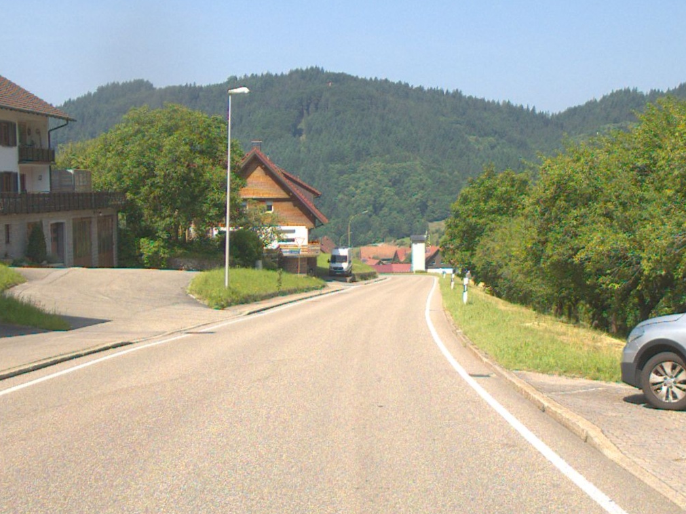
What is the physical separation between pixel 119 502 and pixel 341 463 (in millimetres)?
2199

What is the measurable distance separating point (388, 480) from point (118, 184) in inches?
2889

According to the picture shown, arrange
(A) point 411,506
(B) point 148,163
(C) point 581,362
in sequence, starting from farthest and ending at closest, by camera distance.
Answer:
(B) point 148,163
(C) point 581,362
(A) point 411,506

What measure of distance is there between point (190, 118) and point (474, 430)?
7047 cm

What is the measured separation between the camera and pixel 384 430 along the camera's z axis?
35.5ft

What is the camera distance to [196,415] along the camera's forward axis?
11.6 meters

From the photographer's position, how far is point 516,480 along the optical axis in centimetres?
831

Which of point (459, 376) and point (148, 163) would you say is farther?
point (148, 163)

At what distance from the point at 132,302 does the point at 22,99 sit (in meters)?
31.9

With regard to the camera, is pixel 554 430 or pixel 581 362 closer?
pixel 554 430

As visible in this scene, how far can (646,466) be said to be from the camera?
354 inches

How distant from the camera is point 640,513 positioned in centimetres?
721

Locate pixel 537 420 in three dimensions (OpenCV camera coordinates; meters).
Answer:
(2.09, 1.67, 11.77)

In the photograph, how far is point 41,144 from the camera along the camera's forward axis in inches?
2694

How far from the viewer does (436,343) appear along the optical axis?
907 inches

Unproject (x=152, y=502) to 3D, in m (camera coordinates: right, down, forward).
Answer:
(-1.27, 1.56, 7.27)

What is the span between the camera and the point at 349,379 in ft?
51.4

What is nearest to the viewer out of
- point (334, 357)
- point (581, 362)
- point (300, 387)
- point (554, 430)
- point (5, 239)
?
point (554, 430)

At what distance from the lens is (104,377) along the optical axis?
15858 millimetres

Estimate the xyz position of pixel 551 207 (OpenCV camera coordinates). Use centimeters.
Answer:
(579, -132, 3045)

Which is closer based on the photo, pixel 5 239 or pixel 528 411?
pixel 528 411

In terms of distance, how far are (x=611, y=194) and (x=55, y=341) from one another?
14.7 meters

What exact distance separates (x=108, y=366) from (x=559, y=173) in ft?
50.1
